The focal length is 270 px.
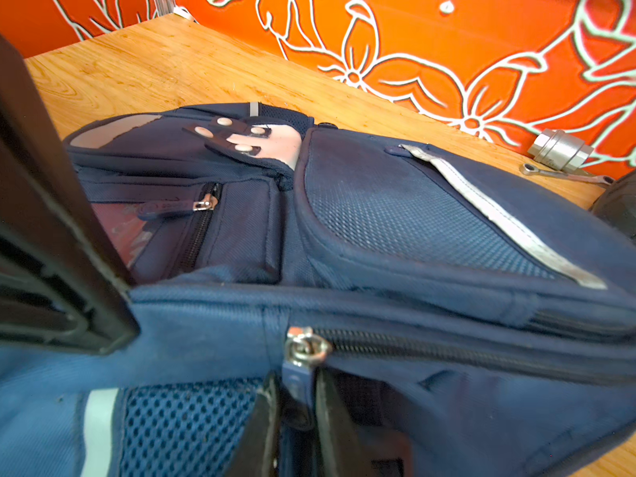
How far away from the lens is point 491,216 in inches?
5.17

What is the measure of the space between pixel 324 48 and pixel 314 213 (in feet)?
1.757

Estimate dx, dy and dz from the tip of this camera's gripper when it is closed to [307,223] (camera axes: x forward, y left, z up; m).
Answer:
(0.012, -0.004, 0.053)

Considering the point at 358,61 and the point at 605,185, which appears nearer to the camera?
the point at 605,185

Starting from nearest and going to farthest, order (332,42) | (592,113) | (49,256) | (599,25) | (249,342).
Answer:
(49,256), (249,342), (599,25), (592,113), (332,42)

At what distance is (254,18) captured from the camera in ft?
1.796

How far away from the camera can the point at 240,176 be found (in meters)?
0.186

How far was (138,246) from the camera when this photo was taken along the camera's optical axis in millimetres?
130

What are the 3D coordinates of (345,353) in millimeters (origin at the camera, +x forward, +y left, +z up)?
(81, -8, -32)

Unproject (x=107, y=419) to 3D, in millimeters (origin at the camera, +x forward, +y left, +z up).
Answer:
(91, 75, -60)

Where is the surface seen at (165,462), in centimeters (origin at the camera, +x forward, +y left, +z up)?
(8.7, 5.1, -6.9)

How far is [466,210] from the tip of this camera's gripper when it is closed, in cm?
11.0

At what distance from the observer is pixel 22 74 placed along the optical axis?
6.3 centimetres

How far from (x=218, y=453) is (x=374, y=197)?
116 millimetres

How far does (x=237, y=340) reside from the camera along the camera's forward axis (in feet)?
0.272

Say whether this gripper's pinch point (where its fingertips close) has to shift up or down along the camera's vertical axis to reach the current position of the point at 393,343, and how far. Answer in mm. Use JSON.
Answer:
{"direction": "up", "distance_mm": 18}

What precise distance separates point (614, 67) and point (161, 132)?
55.6 centimetres

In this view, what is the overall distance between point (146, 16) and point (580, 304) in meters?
0.887

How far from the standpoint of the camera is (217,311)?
0.080 m

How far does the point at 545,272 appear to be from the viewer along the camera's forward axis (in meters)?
0.101

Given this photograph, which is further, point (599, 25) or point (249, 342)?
point (599, 25)

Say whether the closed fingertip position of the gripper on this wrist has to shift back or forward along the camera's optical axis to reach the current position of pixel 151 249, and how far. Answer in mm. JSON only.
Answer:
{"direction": "forward", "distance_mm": 33}

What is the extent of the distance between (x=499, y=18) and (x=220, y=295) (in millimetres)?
524

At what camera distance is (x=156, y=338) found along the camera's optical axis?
0.082m

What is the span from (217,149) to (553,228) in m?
0.205

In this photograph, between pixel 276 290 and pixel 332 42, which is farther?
pixel 332 42

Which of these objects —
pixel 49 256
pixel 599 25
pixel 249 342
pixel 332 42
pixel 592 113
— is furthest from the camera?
pixel 332 42
